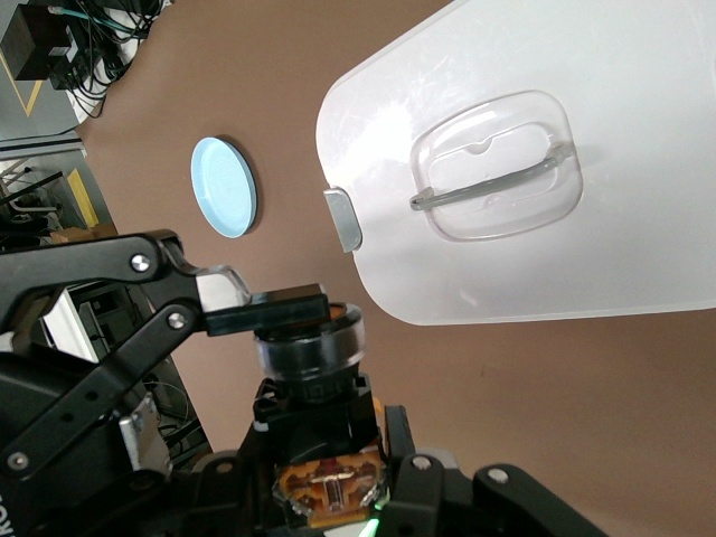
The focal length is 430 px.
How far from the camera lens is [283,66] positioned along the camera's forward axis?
623 millimetres

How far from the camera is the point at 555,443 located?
0.538m

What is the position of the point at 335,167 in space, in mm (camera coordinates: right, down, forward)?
(-24, -98, 412)

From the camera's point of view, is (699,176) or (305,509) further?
(699,176)

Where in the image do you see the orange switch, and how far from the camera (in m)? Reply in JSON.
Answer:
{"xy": [331, 488], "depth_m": 0.133}

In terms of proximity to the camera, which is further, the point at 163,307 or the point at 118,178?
the point at 118,178

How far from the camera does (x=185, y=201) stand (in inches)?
37.08

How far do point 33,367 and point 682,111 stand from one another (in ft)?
1.074

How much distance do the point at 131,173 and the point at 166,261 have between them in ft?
3.535

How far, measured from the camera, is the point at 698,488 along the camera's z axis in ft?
1.465

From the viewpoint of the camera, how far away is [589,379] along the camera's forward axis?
48.2 centimetres

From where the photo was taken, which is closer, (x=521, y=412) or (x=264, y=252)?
(x=521, y=412)

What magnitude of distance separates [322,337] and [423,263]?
270mm

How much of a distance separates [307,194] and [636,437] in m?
0.535

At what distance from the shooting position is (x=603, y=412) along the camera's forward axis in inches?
19.08

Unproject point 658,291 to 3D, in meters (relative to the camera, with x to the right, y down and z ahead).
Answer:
(0.191, 0.014, 0.275)

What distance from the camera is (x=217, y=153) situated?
0.786m

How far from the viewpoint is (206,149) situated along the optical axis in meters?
0.800
